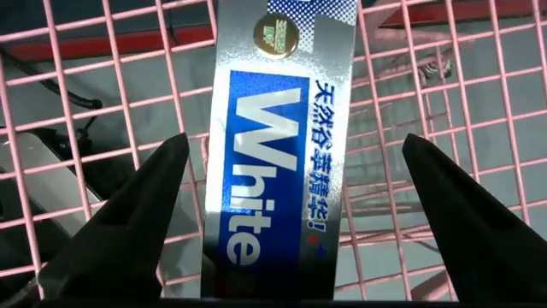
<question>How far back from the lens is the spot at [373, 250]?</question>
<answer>The spot at [373, 250] sits about 0.736 metres away.</answer>
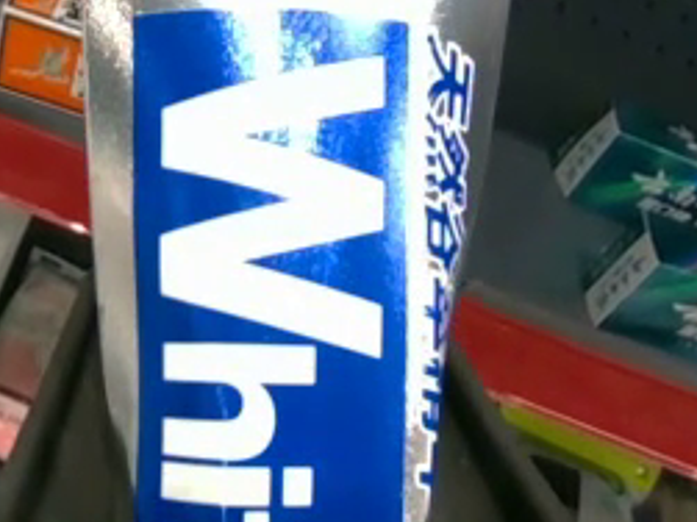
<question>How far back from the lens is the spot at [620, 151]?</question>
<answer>The spot at [620, 151] sits about 0.505 metres away.</answer>
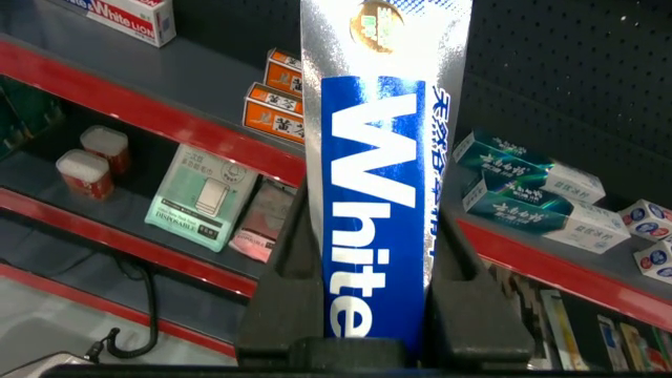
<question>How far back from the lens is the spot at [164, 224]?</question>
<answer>The spot at [164, 224] sits about 0.743 metres away.</answer>
